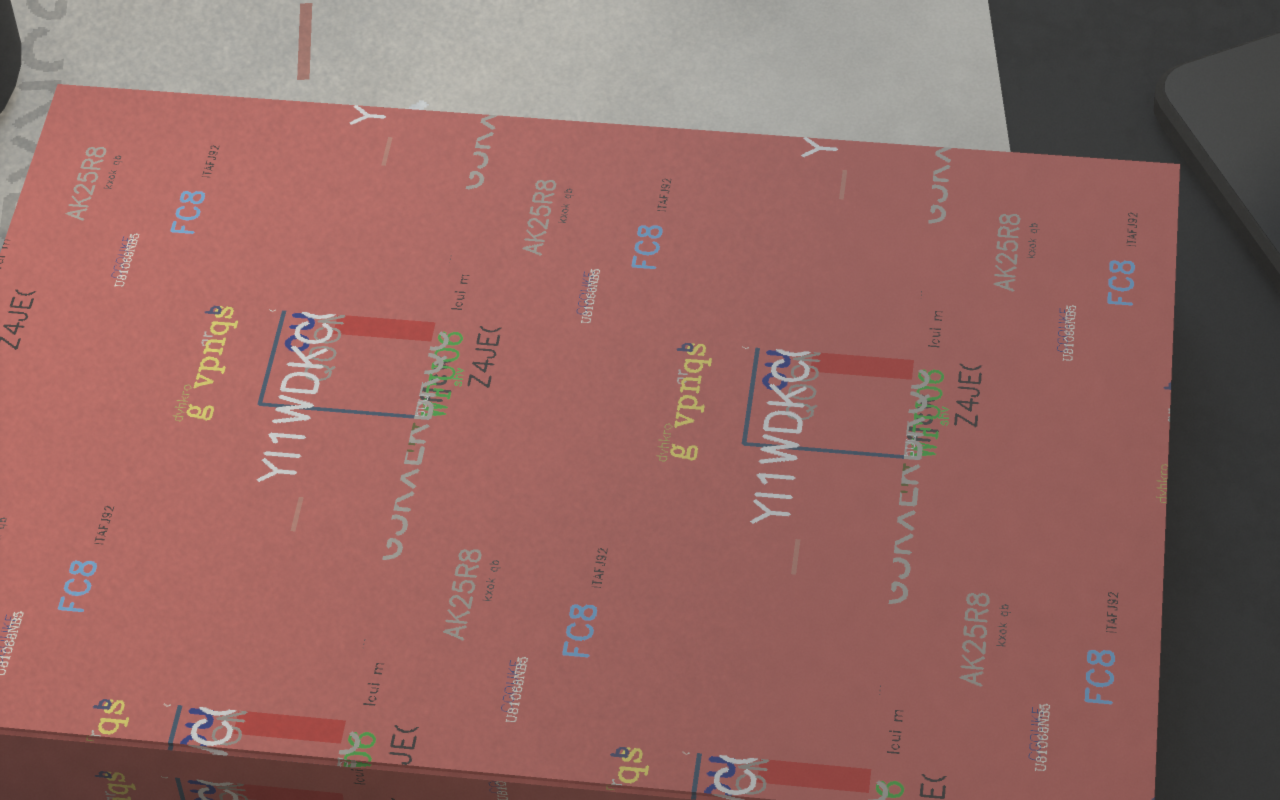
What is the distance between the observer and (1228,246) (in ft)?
2.40

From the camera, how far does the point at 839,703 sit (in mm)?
618

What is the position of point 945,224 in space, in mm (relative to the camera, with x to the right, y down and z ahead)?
(64, -37, 693)

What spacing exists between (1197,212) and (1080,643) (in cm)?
15.1

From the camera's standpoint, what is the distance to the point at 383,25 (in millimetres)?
786

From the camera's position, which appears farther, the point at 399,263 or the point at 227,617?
the point at 399,263

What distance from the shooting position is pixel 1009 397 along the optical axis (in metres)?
0.66

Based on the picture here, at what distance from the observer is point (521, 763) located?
24.08 inches

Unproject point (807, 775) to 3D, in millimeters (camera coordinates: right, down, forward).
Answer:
(31, 69, 608)

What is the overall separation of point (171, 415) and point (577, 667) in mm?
105

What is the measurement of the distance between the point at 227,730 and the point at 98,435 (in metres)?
0.08

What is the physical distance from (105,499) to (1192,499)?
22.5cm

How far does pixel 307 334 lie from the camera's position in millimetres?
680

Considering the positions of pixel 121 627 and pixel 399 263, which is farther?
pixel 399 263

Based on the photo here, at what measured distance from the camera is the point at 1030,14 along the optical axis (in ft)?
2.56

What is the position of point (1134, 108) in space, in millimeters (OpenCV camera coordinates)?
(114, -67, 761)

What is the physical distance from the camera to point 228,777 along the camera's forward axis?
622 millimetres

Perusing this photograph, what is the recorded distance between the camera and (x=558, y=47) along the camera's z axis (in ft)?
2.56

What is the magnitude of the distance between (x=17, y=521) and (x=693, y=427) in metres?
0.14

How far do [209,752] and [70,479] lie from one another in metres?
0.07
